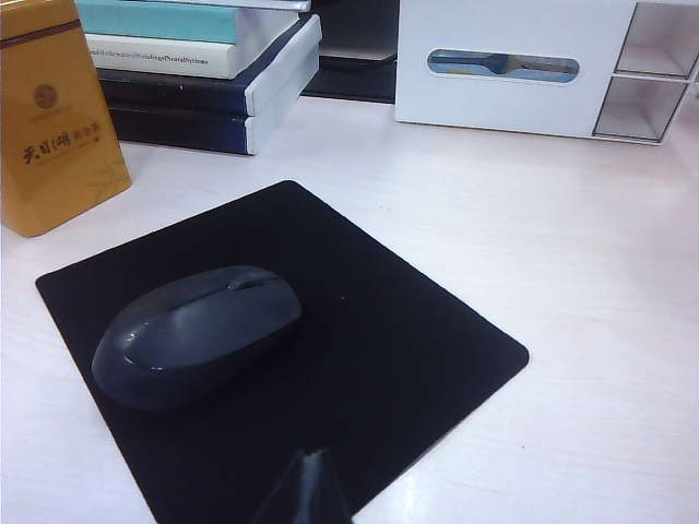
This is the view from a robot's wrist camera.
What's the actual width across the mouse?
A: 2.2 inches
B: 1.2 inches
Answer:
A
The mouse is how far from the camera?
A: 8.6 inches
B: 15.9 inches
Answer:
A
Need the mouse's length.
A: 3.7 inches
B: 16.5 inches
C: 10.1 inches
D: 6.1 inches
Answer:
A
